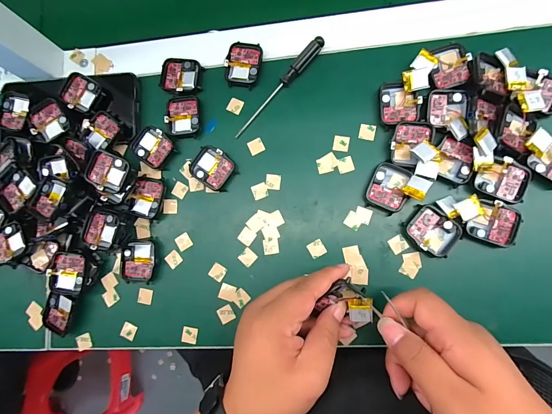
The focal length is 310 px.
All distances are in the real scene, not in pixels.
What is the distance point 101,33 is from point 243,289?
0.707 m

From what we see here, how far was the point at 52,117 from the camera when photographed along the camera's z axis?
1.082 feet

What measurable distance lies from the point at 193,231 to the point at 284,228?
97 millimetres

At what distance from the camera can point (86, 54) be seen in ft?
1.184

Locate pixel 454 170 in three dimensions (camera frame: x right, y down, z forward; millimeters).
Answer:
(170, -34, 293)

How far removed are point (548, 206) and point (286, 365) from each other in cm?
27.1

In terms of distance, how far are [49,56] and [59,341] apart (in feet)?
1.038

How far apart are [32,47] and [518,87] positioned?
48.2 centimetres

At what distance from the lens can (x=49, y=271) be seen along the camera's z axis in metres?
0.318

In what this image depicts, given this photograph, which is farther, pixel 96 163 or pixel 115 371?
pixel 115 371

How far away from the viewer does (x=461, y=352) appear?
20.5 centimetres

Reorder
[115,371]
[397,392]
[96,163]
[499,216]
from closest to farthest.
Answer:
[397,392] < [499,216] < [96,163] < [115,371]

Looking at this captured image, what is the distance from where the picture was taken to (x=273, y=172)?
0.320 meters

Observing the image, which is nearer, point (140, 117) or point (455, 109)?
point (455, 109)

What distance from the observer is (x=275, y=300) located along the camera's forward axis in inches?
9.37

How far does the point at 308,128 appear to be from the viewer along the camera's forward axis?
32.3 centimetres

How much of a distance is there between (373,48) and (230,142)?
175mm

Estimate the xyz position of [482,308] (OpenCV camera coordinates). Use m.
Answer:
(0.187, 0.092, 0.279)

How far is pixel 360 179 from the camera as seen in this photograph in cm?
30.9

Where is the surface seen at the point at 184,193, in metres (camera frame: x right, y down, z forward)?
(-0.098, -0.014, 0.330)

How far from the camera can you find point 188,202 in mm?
330

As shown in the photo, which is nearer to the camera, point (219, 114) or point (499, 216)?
point (499, 216)

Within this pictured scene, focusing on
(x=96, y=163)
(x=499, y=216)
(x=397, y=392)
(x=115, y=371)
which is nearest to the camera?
(x=397, y=392)
